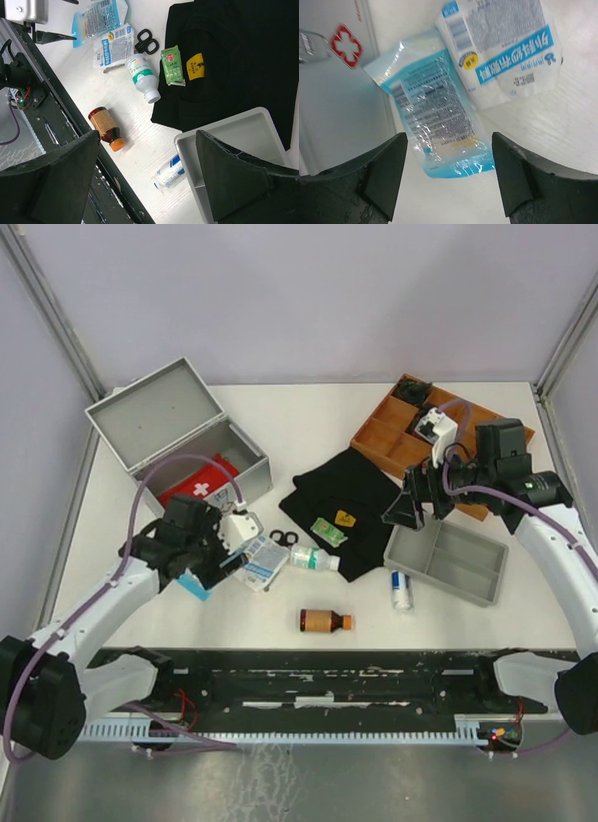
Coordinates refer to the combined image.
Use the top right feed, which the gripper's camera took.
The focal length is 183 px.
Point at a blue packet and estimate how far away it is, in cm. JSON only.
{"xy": [432, 116], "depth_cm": 21.7}
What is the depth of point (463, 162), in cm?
22.9
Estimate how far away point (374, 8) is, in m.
0.203
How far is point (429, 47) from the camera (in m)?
0.196
